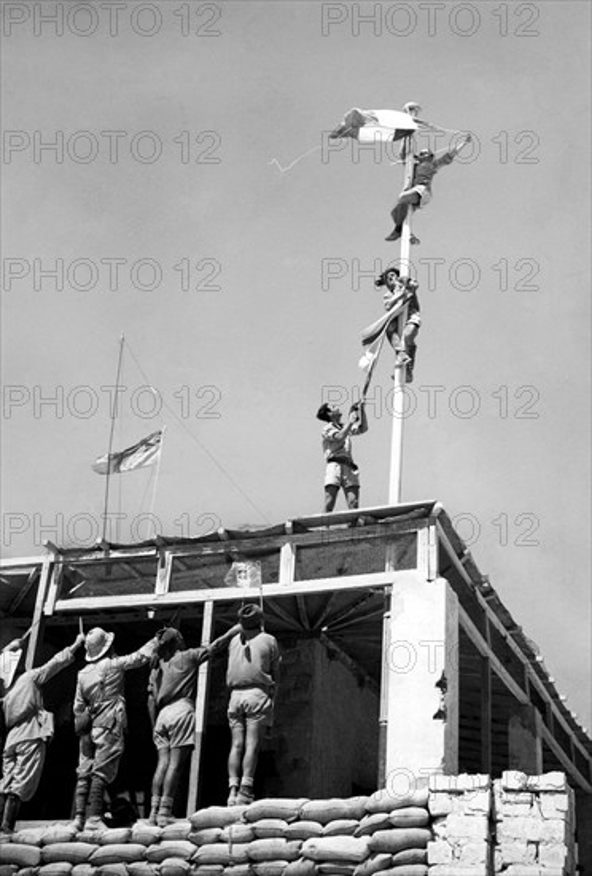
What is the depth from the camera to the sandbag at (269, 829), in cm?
1253.1
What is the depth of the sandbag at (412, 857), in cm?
1184.4
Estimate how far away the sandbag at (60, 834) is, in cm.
1339.8
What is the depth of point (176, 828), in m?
12.973
